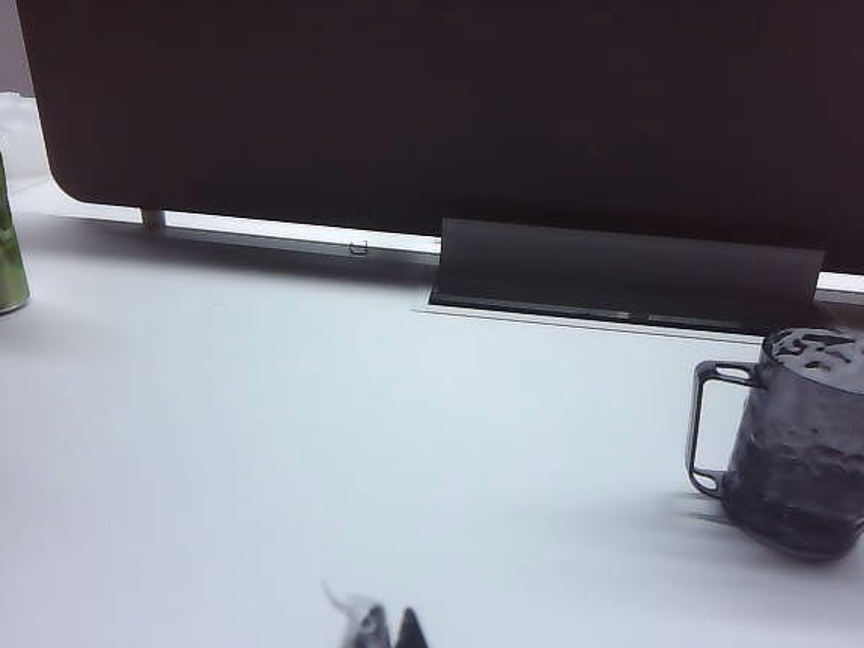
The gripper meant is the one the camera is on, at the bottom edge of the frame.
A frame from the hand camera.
<question>Is the cup at x=831, y=409 within a radius of 100 mm around the gripper fingertips? (yes/no)</question>
<answer>No.</answer>
